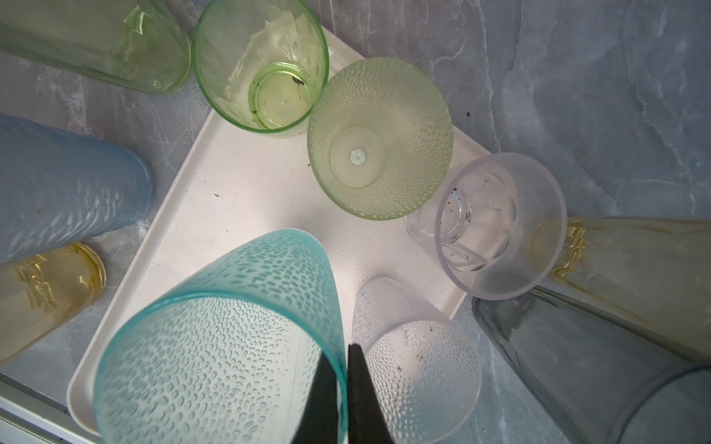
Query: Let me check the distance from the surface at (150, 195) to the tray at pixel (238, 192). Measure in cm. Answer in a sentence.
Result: The actual distance between the surface at (150, 195) and the tray at pixel (238, 192) is close to 7.2 centimetres.
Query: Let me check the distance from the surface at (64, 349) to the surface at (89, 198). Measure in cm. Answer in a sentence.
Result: The actual distance between the surface at (64, 349) and the surface at (89, 198) is close to 17.1 centimetres.
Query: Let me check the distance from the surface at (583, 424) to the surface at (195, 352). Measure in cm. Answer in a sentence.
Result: The actual distance between the surface at (583, 424) and the surface at (195, 352) is close to 19.8 centimetres.
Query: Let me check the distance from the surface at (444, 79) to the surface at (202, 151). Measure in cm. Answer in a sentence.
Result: The actual distance between the surface at (444, 79) and the surface at (202, 151) is close to 22.3 centimetres.
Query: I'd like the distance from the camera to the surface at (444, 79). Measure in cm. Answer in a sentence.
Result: From where the picture was taken, the surface at (444, 79) is about 22.9 centimetres away.
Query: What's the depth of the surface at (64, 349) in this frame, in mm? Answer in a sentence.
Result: In this image, the depth of the surface at (64, 349) is roughly 223 millimetres.
